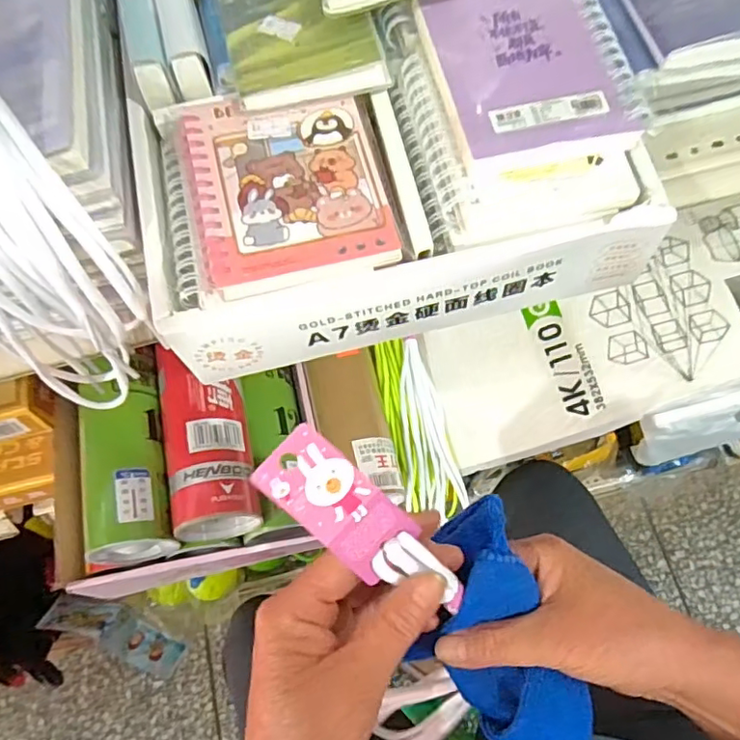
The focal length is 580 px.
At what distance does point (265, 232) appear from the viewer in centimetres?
29.1

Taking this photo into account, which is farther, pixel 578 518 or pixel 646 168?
pixel 578 518

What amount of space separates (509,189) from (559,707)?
0.247 metres

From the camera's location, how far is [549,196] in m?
0.285

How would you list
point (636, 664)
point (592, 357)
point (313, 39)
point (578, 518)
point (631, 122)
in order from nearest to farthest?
point (636, 664)
point (631, 122)
point (313, 39)
point (592, 357)
point (578, 518)

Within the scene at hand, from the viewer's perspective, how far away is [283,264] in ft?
0.925

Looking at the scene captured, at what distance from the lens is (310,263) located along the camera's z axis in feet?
0.927

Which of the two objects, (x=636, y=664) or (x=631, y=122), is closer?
(x=636, y=664)

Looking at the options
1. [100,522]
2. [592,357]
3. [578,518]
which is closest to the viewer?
[100,522]

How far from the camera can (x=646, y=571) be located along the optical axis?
0.951 metres

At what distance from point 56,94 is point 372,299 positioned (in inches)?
6.55

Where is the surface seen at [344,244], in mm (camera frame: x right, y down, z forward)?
(-11, -57, 285)

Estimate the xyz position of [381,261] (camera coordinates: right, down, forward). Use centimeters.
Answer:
(0.6, -5.0, 28.9)

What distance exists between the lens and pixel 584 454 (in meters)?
0.746

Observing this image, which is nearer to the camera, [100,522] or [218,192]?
[218,192]

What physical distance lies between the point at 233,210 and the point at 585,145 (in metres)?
0.170

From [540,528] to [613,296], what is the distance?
0.775ft

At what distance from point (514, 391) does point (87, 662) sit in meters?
0.914

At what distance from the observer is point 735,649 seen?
25.0cm

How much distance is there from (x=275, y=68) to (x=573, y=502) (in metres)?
0.477

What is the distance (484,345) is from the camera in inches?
21.63

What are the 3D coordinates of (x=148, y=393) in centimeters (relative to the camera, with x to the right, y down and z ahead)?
(-17.8, 2.2, 48.7)

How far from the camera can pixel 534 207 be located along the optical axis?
0.284 metres
